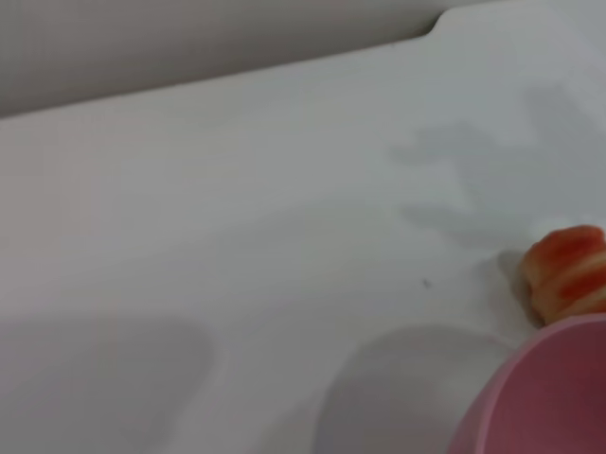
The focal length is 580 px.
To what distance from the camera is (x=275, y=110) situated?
336mm

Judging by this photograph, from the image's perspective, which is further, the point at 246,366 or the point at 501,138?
the point at 501,138

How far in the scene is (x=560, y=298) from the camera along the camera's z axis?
11.16 inches

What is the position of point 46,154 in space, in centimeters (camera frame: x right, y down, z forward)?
(-11.8, -3.5, 27.5)

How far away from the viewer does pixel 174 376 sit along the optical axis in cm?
23.1

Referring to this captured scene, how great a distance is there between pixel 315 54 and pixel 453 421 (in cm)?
26.3

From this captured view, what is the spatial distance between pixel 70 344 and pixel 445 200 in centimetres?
21.3

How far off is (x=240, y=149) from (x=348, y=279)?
3.64 inches

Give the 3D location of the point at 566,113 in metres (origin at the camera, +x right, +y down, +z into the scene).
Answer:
(0.194, -0.083, 0.418)

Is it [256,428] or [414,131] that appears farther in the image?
[414,131]

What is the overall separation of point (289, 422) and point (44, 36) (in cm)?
21.6

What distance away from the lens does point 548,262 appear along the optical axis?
29.3cm

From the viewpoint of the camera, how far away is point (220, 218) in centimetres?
28.2

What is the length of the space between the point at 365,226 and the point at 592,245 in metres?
0.11

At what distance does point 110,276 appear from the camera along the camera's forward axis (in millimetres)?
248

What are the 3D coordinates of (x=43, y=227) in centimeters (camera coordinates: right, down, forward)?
(-11.0, -0.1, 25.2)

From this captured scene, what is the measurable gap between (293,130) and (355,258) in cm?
8.8

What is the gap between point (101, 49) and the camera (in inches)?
12.14

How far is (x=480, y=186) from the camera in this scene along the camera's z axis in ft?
1.14

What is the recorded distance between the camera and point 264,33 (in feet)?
1.19
